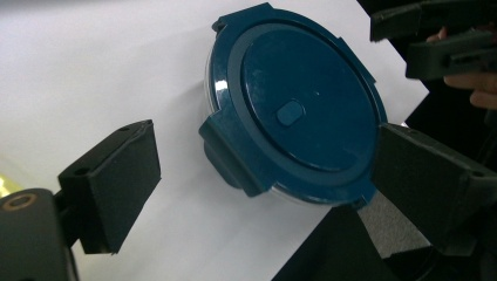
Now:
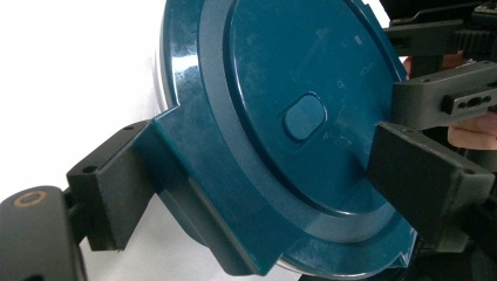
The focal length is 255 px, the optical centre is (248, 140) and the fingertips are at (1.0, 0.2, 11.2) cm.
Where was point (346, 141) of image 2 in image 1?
[320, 124]
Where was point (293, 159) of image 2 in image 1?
[283, 136]
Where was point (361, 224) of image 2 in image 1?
[334, 176]
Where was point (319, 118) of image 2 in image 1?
[299, 113]
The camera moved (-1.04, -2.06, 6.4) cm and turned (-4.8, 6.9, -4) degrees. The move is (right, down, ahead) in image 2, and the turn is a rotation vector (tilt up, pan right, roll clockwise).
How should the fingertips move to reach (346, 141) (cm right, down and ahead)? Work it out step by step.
Same point in image 1: (320, 124)
Lens distortion: small
With the camera's turn undone = (320, 124) rotated by (4.8, -6.9, 4) degrees = (290, 107)
Shift in x = 290 - 346 = -56 px
Pixels from centre = 290 - 248 = 42 px
Depth = (focal length * move right - pixels from centre * move ahead) / shift = (255 * (-1.04) - 42 * 6.4) / (-56) = (-265.2 - 268.8) / (-56) = -534 / (-56) = 9.5 cm
Right of the camera = (x - centre x) * depth / focal length = (346 - 248) * 9.5 / 255 = 3.7 cm
Down from the camera = (y - centre y) * depth / focal length = (141 - 140) * 9.5 / 255 = 0.0 cm
From the fingertips = (right, down, depth) - fingertips = (3.7, 0.0, 9.5) - (1.0, 0.2, 11.2) = (2.7, -0.2, -1.7) cm
Between the fingers? maybe
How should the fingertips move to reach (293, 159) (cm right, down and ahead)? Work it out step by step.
Same point in image 1: (283, 136)
Lens distortion: small
With the camera's turn undone = (283, 136) rotated by (4.8, -6.9, 4) degrees = (253, 116)
Shift in y = 116 - 159 = -43 px
Pixels from centre = 116 - 140 = -24 px
Depth = (focal length * move down - pixels from centre * move ahead) / shift = (255 * (-2.06) - (-24) * 6.4) / (-43) = (-525.3 - (-153.6)) / (-43) = -371.7 / (-43) = 8.6 cm
Right of the camera = (x - centre x) * depth / focal length = (293 - 248) * 8.6 / 255 = 1.5 cm
Down from the camera = (y - centre y) * depth / focal length = (159 - 140) * 8.6 / 255 = 0.6 cm
From the fingertips = (right, down, depth) - fingertips = (1.5, 0.6, 8.6) - (1.0, 0.2, 11.2) = (0.5, 0.4, -2.6) cm
Between the fingers? maybe
